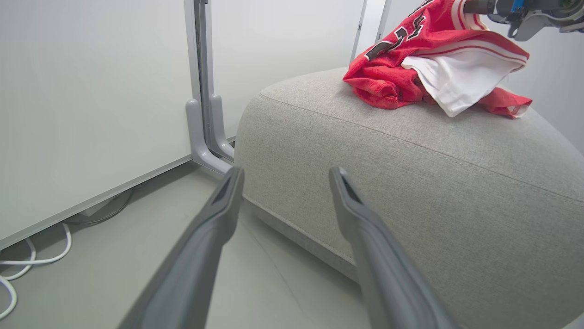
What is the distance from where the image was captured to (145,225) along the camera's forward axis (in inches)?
21.22

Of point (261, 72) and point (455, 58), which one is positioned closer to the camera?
point (455, 58)

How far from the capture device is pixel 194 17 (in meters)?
0.525

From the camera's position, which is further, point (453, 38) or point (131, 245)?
point (131, 245)

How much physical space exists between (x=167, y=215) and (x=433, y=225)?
573 mm

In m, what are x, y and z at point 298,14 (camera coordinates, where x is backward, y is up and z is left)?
(-0.818, 0.562, -0.024)

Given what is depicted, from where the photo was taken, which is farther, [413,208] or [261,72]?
[261,72]

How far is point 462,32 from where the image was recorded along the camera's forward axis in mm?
294

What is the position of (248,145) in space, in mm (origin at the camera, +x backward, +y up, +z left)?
(-426, 35, 82)

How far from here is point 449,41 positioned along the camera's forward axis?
0.300m

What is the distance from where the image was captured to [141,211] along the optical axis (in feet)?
1.871

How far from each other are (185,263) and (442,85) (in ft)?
1.175

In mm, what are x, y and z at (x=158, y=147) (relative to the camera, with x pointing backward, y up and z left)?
(-577, 44, 343)

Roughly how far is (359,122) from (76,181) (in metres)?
0.560

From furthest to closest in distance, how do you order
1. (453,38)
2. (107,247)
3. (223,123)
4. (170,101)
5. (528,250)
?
(223,123) → (170,101) → (107,247) → (453,38) → (528,250)

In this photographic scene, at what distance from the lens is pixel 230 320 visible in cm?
39.2

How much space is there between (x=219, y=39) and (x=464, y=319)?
2.503 ft

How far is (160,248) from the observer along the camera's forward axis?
0.492 meters

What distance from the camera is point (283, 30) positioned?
0.790 meters

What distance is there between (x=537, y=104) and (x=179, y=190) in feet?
4.847

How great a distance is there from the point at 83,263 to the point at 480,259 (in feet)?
2.203

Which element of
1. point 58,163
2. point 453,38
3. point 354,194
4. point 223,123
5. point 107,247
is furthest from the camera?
point 223,123

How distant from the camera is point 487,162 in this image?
248 mm
